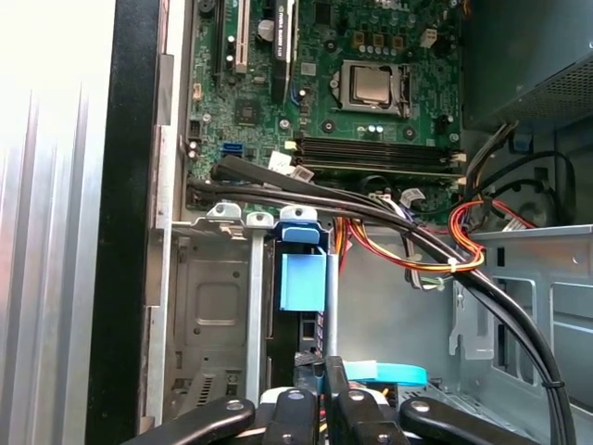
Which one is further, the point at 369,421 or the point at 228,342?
the point at 228,342

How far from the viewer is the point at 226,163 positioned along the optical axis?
25.3 centimetres

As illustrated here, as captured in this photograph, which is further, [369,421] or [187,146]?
[187,146]

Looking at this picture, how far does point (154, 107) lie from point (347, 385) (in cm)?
13.0

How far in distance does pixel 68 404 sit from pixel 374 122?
35.1 centimetres

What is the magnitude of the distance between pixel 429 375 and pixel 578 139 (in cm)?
25.8

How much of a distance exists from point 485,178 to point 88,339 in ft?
1.24

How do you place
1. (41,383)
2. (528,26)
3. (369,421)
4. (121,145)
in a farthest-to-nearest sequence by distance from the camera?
(41,383) → (528,26) → (121,145) → (369,421)

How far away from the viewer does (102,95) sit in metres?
0.32

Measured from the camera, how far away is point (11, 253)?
29.8 cm

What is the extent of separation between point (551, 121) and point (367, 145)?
17.1 cm

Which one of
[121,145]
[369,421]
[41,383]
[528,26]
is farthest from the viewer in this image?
[41,383]

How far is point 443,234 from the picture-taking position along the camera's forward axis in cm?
32.2

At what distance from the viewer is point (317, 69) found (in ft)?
1.07

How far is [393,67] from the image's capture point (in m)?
0.33

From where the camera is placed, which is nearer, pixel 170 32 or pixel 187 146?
pixel 170 32

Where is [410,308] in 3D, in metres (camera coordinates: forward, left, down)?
(0.339, -0.105, 0.075)

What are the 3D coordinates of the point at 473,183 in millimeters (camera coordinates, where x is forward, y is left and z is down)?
(327, -158, -40)

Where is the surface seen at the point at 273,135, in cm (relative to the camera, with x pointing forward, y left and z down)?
(31.5, 2.0, -7.9)

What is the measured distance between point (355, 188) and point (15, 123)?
0.29 m

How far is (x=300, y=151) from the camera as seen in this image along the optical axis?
1.005 ft

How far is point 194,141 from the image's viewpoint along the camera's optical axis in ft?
0.98

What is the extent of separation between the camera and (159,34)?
0.498ft
